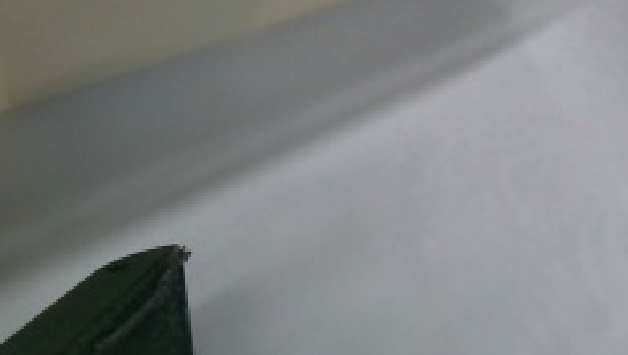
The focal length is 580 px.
Query: Estimate the distance from the camera to the point at (72, 194).
Result: Around 12.8cm.
Query: Does the point at (115, 231) lie farther from the camera than the point at (80, 321)?
Result: Yes.
Query: How much distance separates the camera from the point at (170, 319)?
Result: Around 8.7cm.
